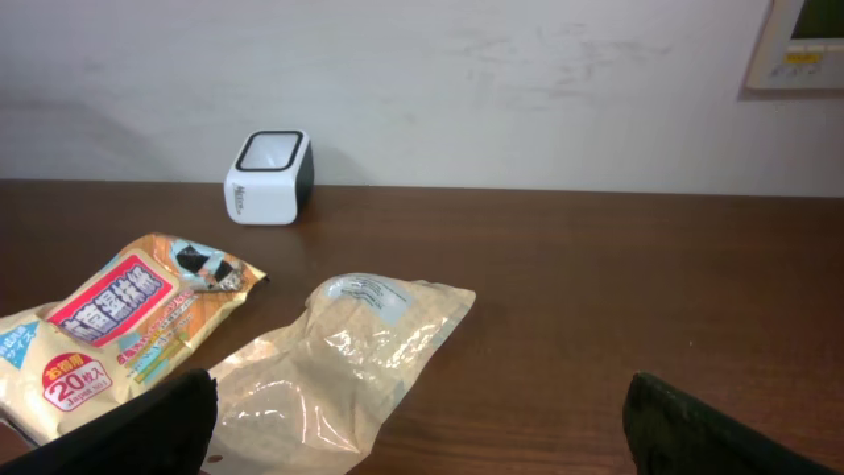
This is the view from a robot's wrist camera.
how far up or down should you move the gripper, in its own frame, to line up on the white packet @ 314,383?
12.3 centimeters down
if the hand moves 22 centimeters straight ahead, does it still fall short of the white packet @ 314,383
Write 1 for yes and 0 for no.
0
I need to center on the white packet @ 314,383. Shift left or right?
Left
